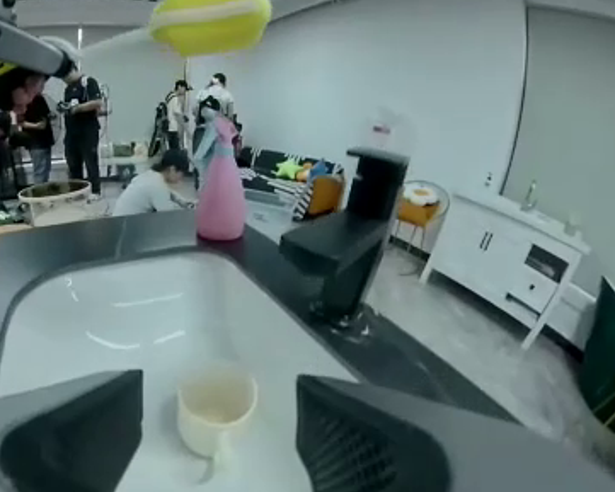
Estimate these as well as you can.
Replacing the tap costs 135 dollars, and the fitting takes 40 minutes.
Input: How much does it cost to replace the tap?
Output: Replacing the tap costs 135 dollars.
Input: What's the distance between the spot at pixel (21, 329) and the spot at pixel (181, 264) in meters? Format: JSON
Output: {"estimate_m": 0.23}
Input: What's the distance between the spot at pixel (114, 72) and the black faucet near (346, 252) in meters? Format: JSON
Output: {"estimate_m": 4.57}
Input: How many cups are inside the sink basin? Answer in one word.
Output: One
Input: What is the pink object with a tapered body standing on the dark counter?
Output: It is a spray bottle.
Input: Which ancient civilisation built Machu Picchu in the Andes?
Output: The Inca
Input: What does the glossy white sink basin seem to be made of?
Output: It seems to be made of ceramic.
